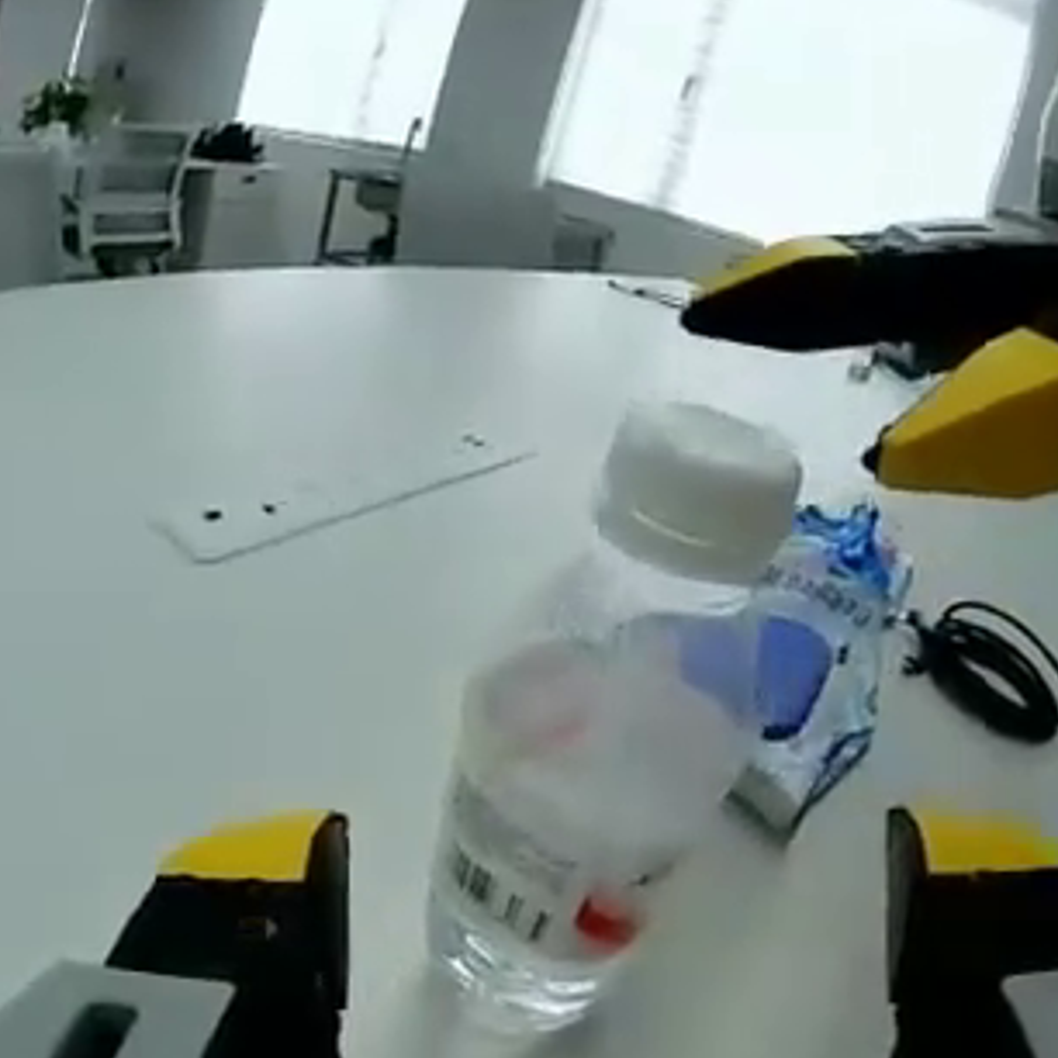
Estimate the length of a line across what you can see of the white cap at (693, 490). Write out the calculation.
Physical span: about 3.1 cm
Endpoints: (606, 462), (790, 523)
Span in the image = sqrt((790 - 606)^2 + (523 - 462)^2) = 194 px
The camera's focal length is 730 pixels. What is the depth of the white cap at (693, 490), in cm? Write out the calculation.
Depth = focal length * physical span / span in the image = 730 * 3.1 / 194 = 11.7 cm
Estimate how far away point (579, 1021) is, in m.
0.175
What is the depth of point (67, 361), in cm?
47.1
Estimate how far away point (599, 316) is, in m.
1.180
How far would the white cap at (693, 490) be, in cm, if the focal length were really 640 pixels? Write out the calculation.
Depth = focal length * physical span / span in the image = 640 * 3.1 / 194 = 10.2 cm
